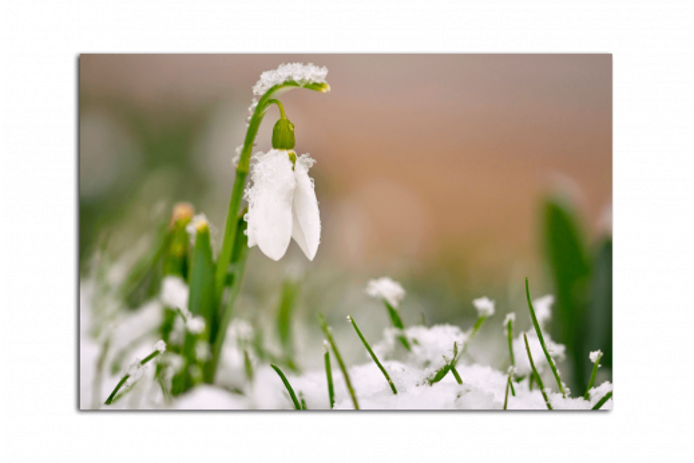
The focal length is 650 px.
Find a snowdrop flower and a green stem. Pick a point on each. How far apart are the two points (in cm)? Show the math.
Snowdrop flower: pixel (282, 198), depth ≈ 12.3 cm
Green stem: pixel (245, 171), depth ≈ 13.5 cm
Offset in the image plane ≈ 1.1 cm
Depth offset = 13.5 − 12.3 = 1.2 cm
Straight-line distance = √(offset in the image plane² + depth offset²) = √(1.1² + 1.2²) = 1.6 cm
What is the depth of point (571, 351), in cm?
16.4
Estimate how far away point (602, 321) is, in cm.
16.5
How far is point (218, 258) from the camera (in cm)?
14.1
